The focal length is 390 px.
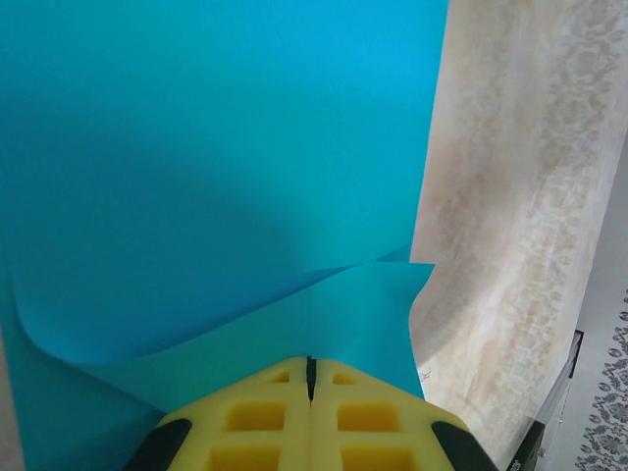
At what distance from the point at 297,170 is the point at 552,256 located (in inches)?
11.11

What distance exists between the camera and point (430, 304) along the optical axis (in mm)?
144

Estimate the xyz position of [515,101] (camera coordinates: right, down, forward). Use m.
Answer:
(0.087, -0.057, 0.159)

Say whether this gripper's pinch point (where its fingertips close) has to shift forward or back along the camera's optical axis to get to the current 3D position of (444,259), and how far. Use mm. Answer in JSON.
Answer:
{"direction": "forward", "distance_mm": 49}

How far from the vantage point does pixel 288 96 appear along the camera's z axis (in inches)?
2.86

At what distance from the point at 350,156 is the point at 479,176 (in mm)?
82

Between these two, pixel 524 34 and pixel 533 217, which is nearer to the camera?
pixel 524 34

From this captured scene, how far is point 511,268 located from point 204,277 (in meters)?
0.19

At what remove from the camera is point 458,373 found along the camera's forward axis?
18.7cm

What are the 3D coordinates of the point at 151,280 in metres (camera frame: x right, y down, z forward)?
(-0.025, 0.007, 0.061)

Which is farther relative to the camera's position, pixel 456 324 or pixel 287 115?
pixel 456 324

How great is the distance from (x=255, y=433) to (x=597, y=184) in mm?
421

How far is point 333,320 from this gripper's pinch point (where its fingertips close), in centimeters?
1.5

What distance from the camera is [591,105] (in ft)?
0.87

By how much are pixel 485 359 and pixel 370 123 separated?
0.585 feet

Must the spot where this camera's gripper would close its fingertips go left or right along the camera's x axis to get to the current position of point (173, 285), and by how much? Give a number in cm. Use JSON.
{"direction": "left", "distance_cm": 2.3}

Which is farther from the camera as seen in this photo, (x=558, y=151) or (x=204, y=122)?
(x=558, y=151)

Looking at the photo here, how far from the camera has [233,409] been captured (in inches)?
2.79

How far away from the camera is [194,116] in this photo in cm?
6.0

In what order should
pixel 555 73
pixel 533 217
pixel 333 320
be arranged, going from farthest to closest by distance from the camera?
pixel 533 217
pixel 555 73
pixel 333 320

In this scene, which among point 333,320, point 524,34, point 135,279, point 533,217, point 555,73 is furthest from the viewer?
point 533,217

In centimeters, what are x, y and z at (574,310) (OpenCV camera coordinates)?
(31.6, 8.5, 45.2)

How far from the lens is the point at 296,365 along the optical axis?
3.38 inches

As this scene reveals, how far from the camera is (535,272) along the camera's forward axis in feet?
0.84

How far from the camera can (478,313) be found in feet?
0.61

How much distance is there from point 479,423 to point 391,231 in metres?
0.20

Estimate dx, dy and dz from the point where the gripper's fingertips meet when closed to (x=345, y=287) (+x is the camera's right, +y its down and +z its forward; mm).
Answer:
(9, -22, 6)
